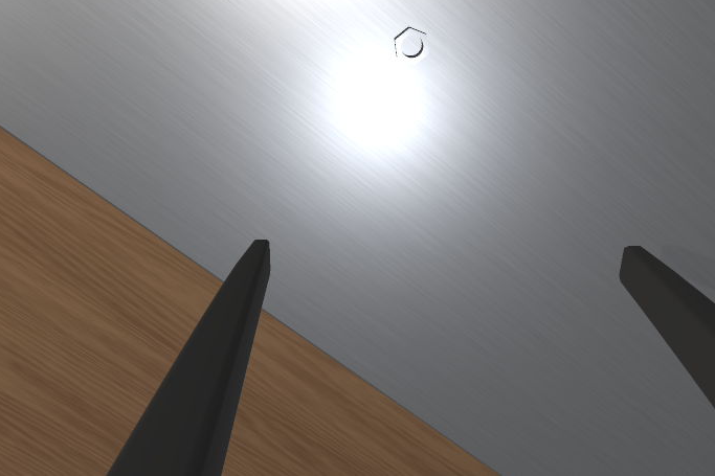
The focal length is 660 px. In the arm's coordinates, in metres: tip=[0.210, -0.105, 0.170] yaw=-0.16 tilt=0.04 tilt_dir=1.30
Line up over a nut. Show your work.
Nut: pixel (411, 58)
Going straight down, the gripper lands at: (406, 134)
Gap right in the picture: about 0.001 m
Gap up in the picture: about 0.034 m
Picture right, in the arm's axes = (cos(yaw), sin(yaw)) = (cos(-0.16), sin(-0.16)) = (0.987, -0.159)
Picture up, in the arm's axes = (-sin(yaw), cos(yaw)) = (0.159, 0.987)
Move = gap right * picture right + gap up * picture up = 0.001 * (0.987, -0.159) + 0.034 * (0.159, 0.987) = (0.006, 0.033) m
Goal = tip + move = (0.210, -0.105) + (0.006, 0.033) = (0.216, -0.072) m
Distance to move = sqrt(0.006^2 + 0.033^2) = 0.034 m
Lined up already (within 0.02 m)? 0.034 >= 0.02, so no
